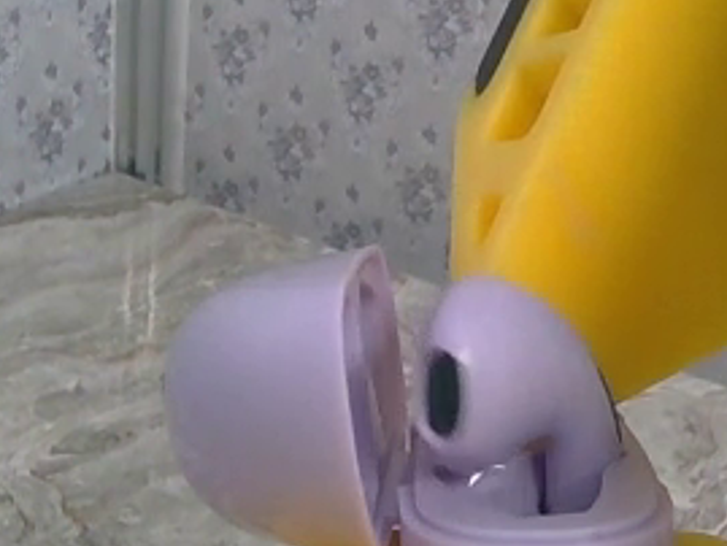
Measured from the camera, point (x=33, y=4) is 78 cm away.
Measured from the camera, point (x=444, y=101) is 79 cm away.
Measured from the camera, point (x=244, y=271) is 74 cm away.
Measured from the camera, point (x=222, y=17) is 86 cm away.
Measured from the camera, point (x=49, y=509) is 52 cm away.
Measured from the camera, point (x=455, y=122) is 79 cm away.
